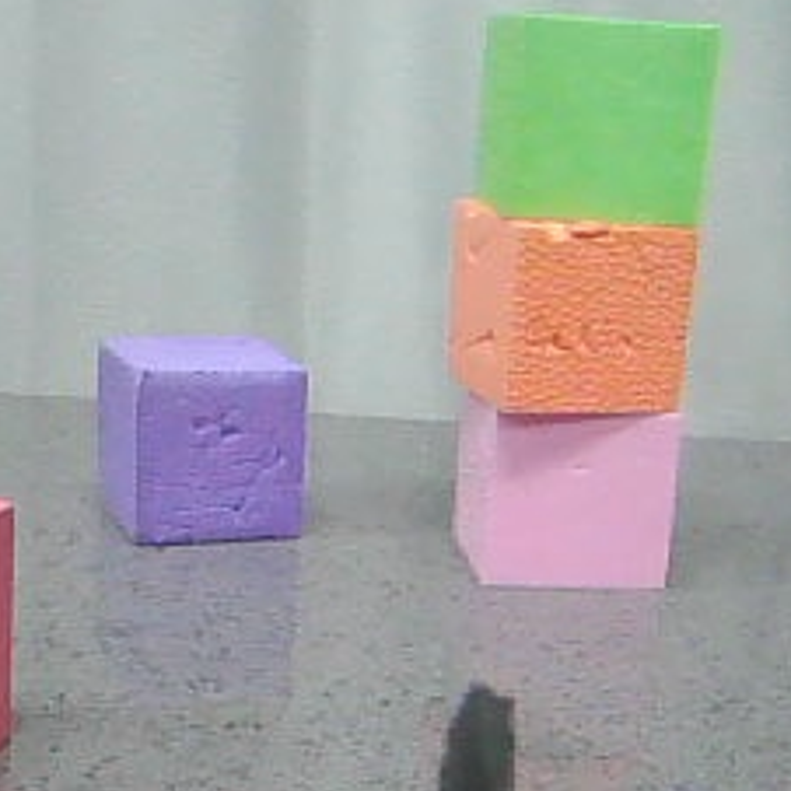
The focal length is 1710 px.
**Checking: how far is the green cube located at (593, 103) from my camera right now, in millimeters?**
approximately 515 mm

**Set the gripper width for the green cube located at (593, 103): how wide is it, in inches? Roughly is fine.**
approximately 3 in

